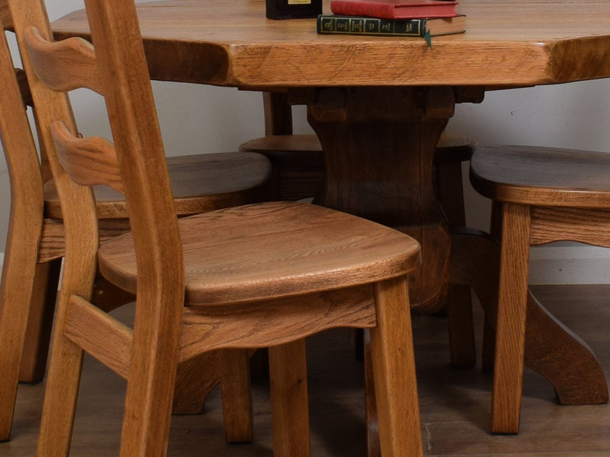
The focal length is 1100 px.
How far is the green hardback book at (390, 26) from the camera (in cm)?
166.7
